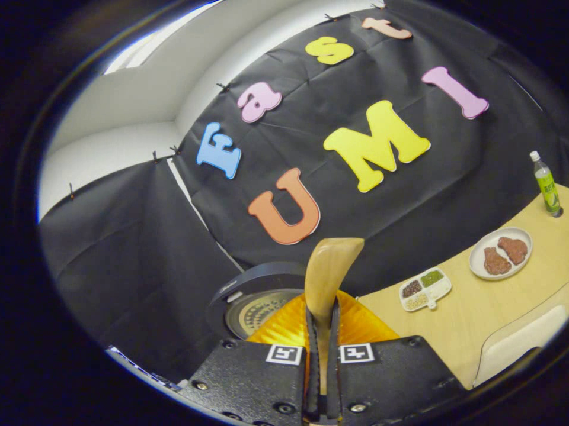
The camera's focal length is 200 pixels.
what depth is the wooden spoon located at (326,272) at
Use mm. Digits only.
103
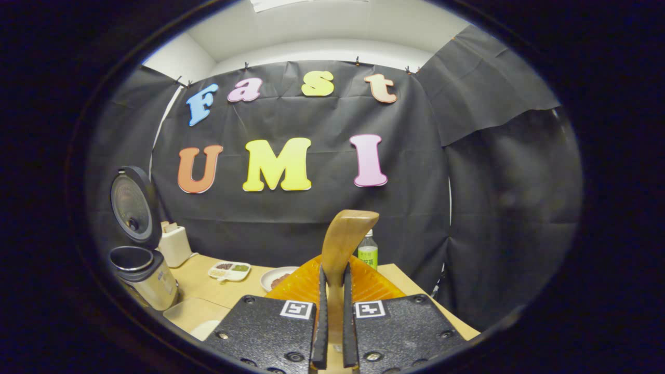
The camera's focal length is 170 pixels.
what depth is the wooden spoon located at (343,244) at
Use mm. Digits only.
108
